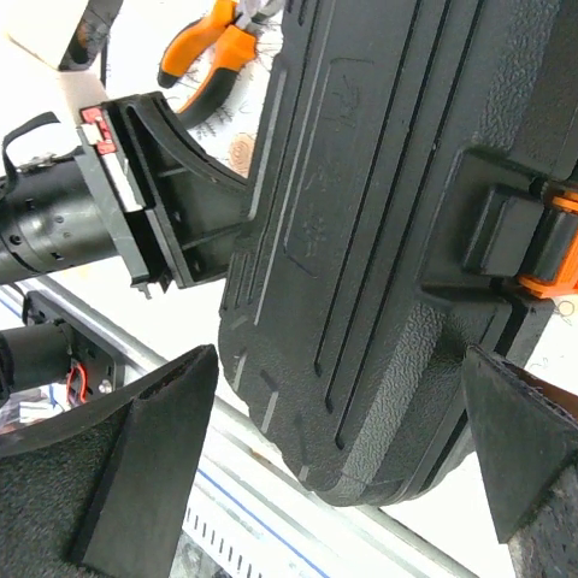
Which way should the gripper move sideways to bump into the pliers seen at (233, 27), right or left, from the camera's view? left
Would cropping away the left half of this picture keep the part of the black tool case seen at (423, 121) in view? yes
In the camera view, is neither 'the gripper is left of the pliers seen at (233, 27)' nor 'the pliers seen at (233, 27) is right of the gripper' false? no
